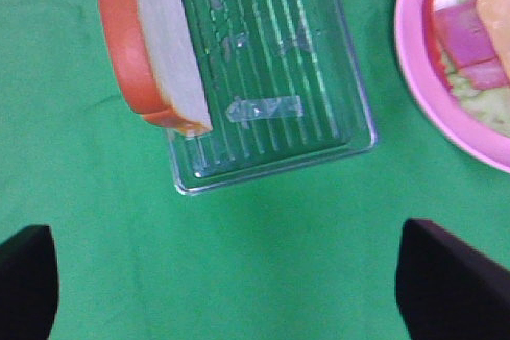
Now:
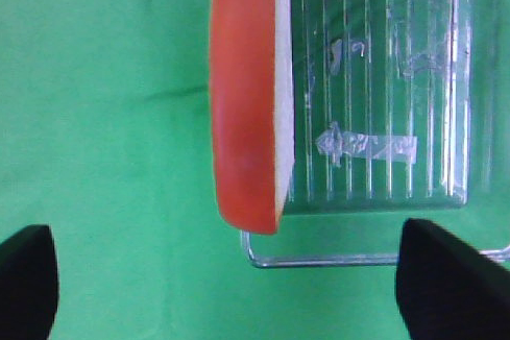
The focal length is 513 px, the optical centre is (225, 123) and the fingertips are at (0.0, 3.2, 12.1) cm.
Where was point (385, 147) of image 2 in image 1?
[277, 107]
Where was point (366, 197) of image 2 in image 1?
[274, 150]
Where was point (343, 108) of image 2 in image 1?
[241, 86]
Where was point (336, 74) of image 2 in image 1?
[230, 62]
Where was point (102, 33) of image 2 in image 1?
[57, 64]
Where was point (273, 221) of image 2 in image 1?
[162, 102]
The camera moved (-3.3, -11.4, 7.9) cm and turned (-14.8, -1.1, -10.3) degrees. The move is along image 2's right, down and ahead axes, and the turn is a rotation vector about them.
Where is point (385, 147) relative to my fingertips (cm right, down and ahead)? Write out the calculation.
Same point in image 1: (277, 107)
Lens distortion: small
With the camera's turn undone = (277, 107) rotated by (14.8, 1.1, 10.3) degrees = (304, -18)
Parallax in y = -18 − 147 = -165 px
Pixels from centre = -18 − 123 = -141 px
Depth = (focal length × move down − pixels from centre × move ahead) ÷ parallax = (513 × (-11.4) − (-141) × 7.9) ÷ (-165) = (-5848.2 − (-1113.9)) ÷ (-165) = -4734.3 ÷ (-165) = 28.7 cm
Right of the camera = (x − centre x) × depth ÷ focal length = (385 − 225) × 28.7 ÷ 513 = 9.0 cm
Down from the camera = (y − centre y) × depth ÷ focal length = (147 − 123) × 28.7 ÷ 513 = 1.3 cm
Offset = (right, down, depth) − fingertips = (9.0, 1.3, 28.7) − (0.0, 3.2, 12.1) = (9.0, -1.9, 16.6) cm
Between the fingers? no
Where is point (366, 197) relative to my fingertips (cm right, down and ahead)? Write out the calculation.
Same point in image 1: (274, 150)
Lens distortion: small
With the camera's turn undone = (274, 150) rotated by (14.8, 1.1, 10.3) degrees = (291, 26)
Parallax in y = 26 − 197 = -171 px
Pixels from centre = 26 − 123 = -97 px
Depth = (focal length × move down − pixels from centre × move ahead) ÷ parallax = (513 × (-11.4) − (-97) × 7.9) ÷ (-171) = (-5848.2 − (-766.3)) ÷ (-171) = -5081.9 ÷ (-171) = 29.7 cm
Right of the camera = (x − centre x) × depth ÷ focal length = (366 − 225) × 29.7 ÷ 513 = 8.2 cm
Down from the camera = (y − centre y) × depth ÷ focal length = (197 − 123) × 29.7 ÷ 513 = 4.3 cm
Offset = (right, down, depth) − fingertips = (8.2, 4.3, 29.7) − (0.0, 3.2, 12.1) = (8.2, 1.1, 17.6) cm
Between the fingers? no
